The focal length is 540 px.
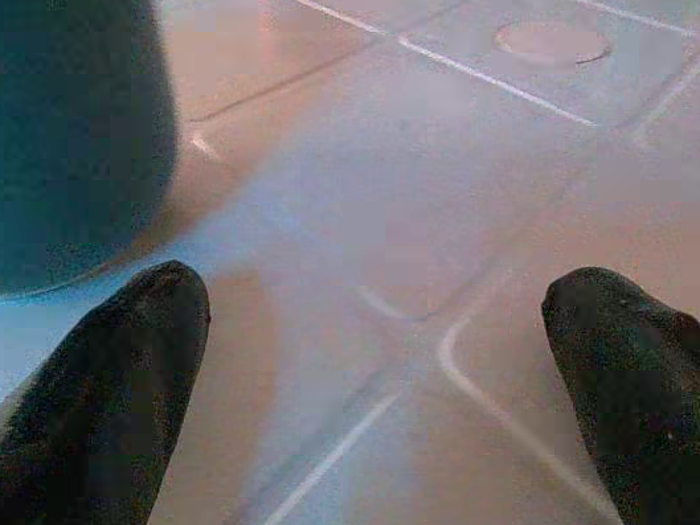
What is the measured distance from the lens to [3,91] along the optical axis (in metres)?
0.075

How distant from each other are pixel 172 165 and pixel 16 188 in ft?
0.117

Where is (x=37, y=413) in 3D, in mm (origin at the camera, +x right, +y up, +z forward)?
(-36, -17, 60)

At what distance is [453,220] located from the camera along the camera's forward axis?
5.40 inches

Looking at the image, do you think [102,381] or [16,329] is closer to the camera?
[102,381]

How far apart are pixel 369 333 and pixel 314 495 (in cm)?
3.5

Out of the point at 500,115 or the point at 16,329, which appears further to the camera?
the point at 500,115

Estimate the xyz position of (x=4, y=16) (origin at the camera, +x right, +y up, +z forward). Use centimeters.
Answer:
(-4.5, 3.2, 6.9)

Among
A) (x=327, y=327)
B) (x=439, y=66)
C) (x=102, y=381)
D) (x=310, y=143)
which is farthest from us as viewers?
(x=439, y=66)

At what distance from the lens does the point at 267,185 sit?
14.4cm

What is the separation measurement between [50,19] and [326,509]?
0.085 m

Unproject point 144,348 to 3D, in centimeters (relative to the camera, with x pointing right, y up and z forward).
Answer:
(-2.8, -1.2, 7.3)

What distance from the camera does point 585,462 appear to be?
0.095 m

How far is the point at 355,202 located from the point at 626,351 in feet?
0.261

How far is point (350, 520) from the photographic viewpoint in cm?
8.7

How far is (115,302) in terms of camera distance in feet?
0.259

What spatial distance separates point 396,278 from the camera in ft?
0.405

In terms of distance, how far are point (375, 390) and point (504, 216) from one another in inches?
2.44

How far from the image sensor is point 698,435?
6.3cm

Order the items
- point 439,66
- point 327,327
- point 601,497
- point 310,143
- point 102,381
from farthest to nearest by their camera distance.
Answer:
1. point 439,66
2. point 310,143
3. point 327,327
4. point 601,497
5. point 102,381

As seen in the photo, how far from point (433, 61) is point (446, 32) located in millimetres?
28

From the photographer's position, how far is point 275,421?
0.323ft
